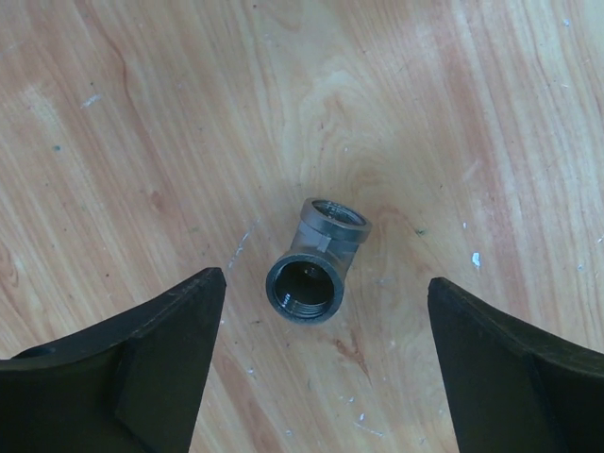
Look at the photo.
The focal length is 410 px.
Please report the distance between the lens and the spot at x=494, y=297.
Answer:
0.167 metres.
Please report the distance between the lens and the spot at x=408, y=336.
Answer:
0.180 metres.
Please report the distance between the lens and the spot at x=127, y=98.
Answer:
0.177 metres.
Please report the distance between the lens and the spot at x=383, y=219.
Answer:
0.168 metres.
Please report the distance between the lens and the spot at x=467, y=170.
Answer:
0.156 metres.
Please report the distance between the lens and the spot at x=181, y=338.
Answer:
0.109 metres.
